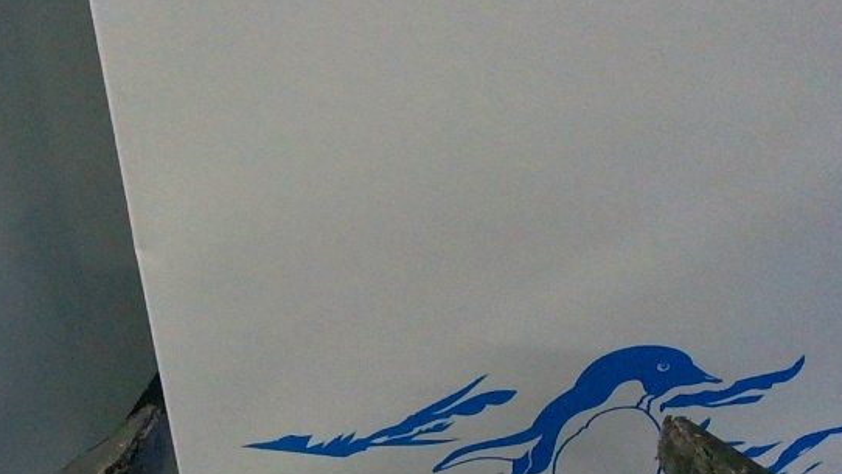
remaining TCP advance to the blue penguin near x=662, y=369 in cm? No need to be exact. Format: JSON
=> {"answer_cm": 10}
Must the end effector translate rightward to align with the blue penguin near x=662, y=369? Format: JSON
=> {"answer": true}
